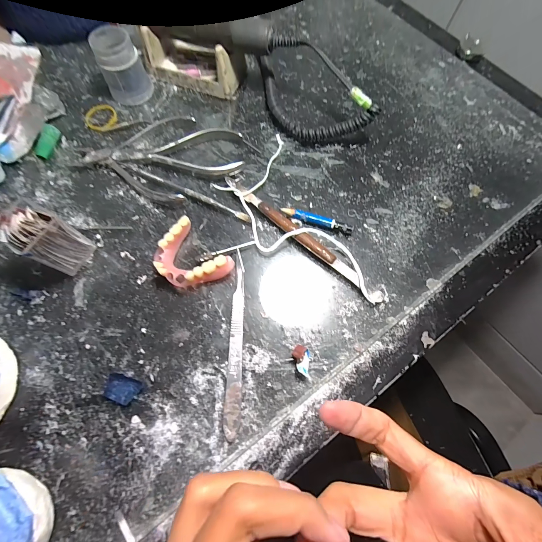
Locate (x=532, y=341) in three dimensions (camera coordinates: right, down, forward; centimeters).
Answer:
(75.9, 20.4, 79.8)

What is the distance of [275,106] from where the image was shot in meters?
0.289

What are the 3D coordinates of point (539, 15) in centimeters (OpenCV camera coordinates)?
(41.3, -39.3, 42.7)

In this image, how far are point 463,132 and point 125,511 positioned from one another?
44.6cm

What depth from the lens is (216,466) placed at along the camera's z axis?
184 mm

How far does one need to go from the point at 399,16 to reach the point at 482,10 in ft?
0.805

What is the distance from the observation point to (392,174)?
0.905 ft

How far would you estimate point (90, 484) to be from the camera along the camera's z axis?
0.179 meters

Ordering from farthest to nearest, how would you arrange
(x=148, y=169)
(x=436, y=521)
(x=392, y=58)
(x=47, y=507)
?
(x=392, y=58) → (x=148, y=169) → (x=47, y=507) → (x=436, y=521)

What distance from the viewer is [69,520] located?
0.171 metres

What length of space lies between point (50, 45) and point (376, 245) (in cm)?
43.6

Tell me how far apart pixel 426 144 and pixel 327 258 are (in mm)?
179

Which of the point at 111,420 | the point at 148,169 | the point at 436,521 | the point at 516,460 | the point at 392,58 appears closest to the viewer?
the point at 436,521

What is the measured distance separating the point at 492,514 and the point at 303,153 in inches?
11.20

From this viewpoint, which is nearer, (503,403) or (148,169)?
(148,169)

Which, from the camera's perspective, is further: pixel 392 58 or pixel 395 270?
pixel 392 58

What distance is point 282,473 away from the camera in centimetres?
18.7

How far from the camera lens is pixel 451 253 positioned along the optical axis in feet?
0.815

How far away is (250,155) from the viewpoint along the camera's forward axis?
0.280 metres

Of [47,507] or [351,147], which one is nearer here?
[47,507]

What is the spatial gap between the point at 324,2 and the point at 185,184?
1.091 feet

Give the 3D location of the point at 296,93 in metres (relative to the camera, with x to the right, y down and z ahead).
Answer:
(0.029, -0.200, 0.312)

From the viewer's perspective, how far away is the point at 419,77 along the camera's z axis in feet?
1.083
